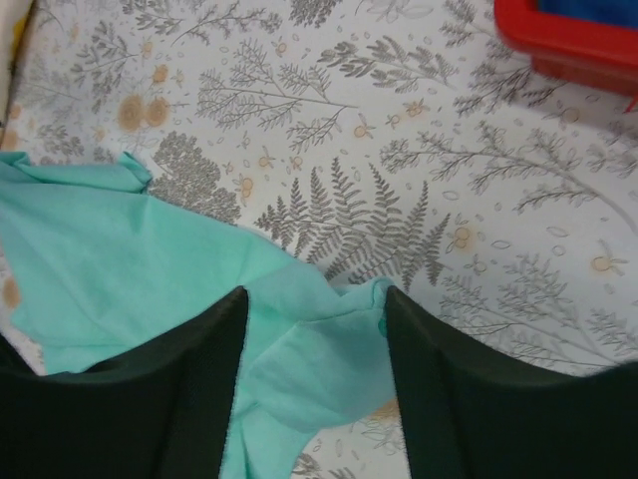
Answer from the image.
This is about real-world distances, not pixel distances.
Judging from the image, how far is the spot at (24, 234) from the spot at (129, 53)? They're about 216 mm apart.
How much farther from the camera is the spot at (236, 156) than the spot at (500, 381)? 284 mm more distance.
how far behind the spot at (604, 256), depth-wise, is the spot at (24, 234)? My estimate is 124 mm.
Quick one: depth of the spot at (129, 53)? It's about 416 mm away.
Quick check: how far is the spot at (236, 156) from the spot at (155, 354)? roughly 283 mm
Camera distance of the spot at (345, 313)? 196 mm.
